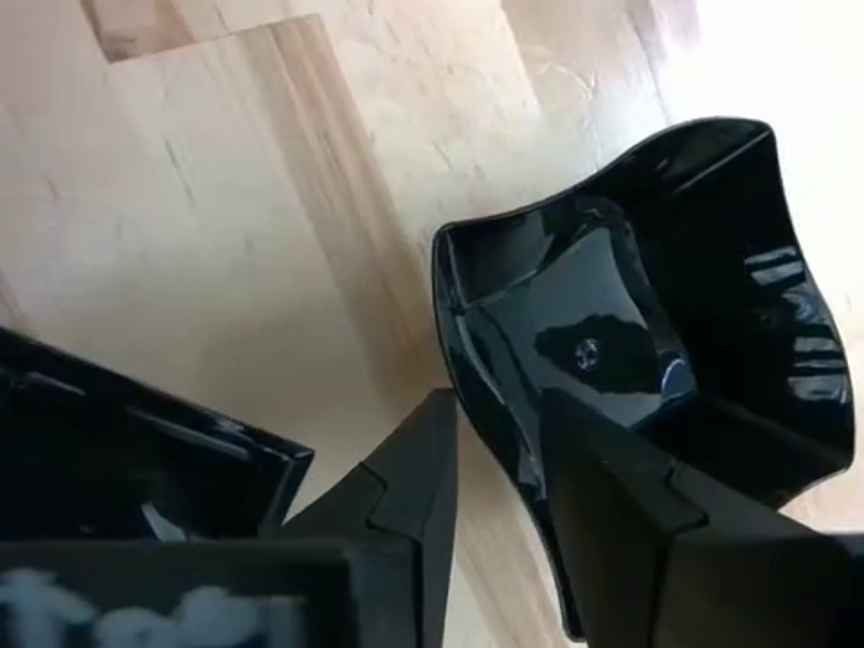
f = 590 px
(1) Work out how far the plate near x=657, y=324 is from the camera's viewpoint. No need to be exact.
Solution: 14 centimetres.
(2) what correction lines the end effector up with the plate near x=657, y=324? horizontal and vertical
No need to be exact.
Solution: Right by 4 centimetres, then up by 1 centimetre.
